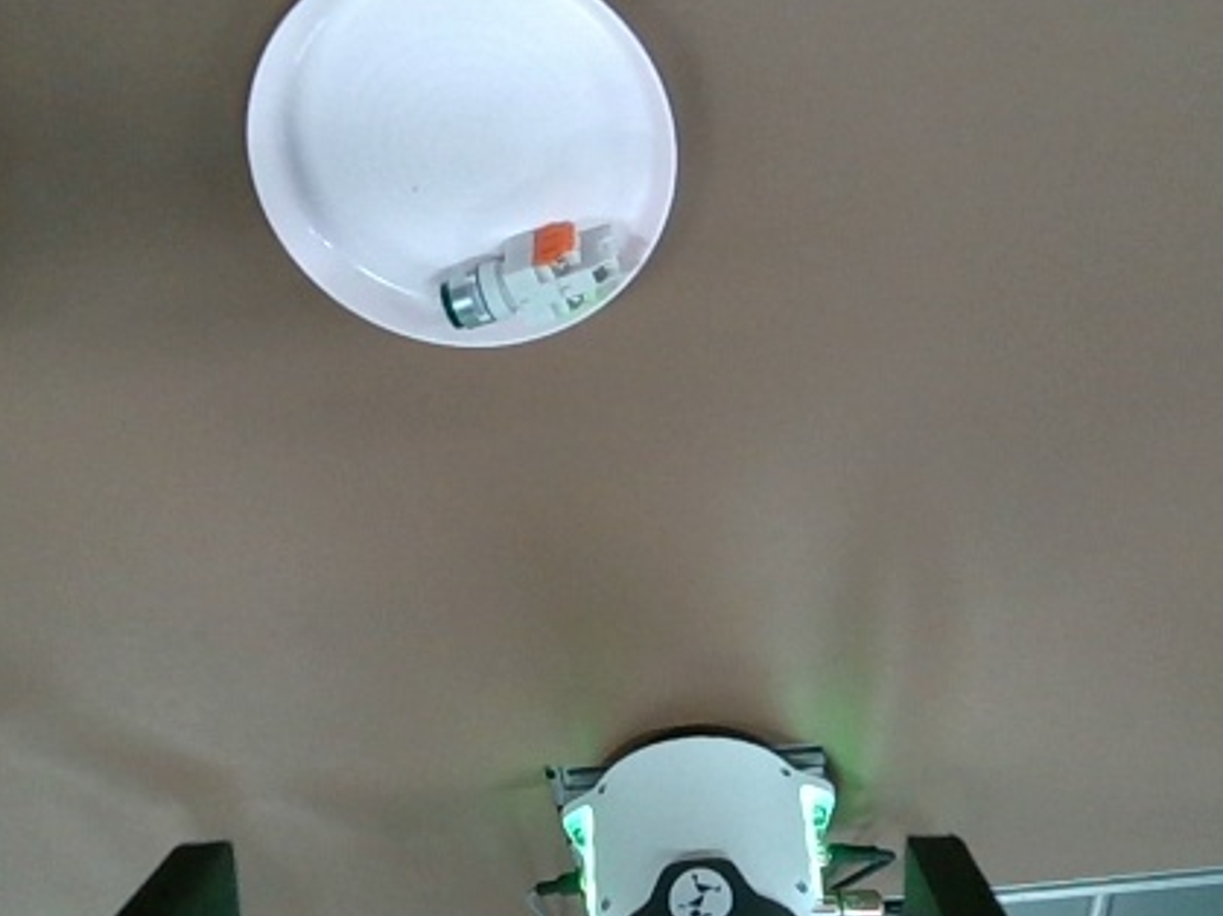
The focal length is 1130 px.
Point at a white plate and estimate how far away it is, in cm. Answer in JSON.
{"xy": [453, 97], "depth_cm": 48.5}
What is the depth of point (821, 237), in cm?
53.4
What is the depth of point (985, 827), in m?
0.823
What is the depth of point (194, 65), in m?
0.476
